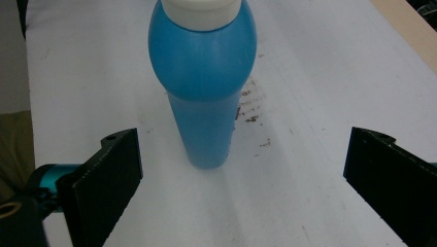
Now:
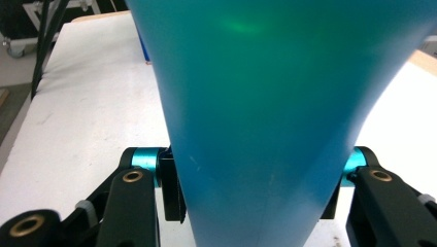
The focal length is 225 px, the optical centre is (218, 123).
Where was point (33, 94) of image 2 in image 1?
[24, 28]
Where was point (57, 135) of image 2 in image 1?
[62, 69]
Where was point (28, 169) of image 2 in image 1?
[50, 97]
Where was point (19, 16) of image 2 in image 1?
out of view
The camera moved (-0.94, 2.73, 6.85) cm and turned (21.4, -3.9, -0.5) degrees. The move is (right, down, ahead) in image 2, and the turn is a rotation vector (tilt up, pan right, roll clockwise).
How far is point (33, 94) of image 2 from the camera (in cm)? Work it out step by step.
Same point in image 1: (24, 28)
Lens distortion: small
Corrected for the turn = (24, 28) rotated by (-21.4, 3.9, 0.5) degrees = (63, 118)
Parallax in x = 63 − 33 = 30 px
Pixels from centre = 63 − 218 = -155 px
Depth = (focal length × move right − pixels from centre × move ahead) ÷ parallax = (225 × (-0.94) − (-155) × 6.85) ÷ 30 = (-211.5 − (-1061.75)) ÷ 30 = 850.25 ÷ 30 = 28.3 cm
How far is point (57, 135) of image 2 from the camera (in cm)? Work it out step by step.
Same point in image 1: (62, 69)
Lens distortion: small
Corrected for the turn = (62, 69) rotated by (-21.4, 3.9, 0.5) degrees = (86, 154)
Parallax in x = 86 − 57 = 29 px
Pixels from centre = 86 − 218 = -132 px
Depth = (focal length × move right − pixels from centre × move ahead) ÷ parallax = (225 × (-0.94) − (-132) × 6.85) ÷ 29 = (-211.5 − (-904.2)) ÷ 29 = 692.7 ÷ 29 = 23.9 cm
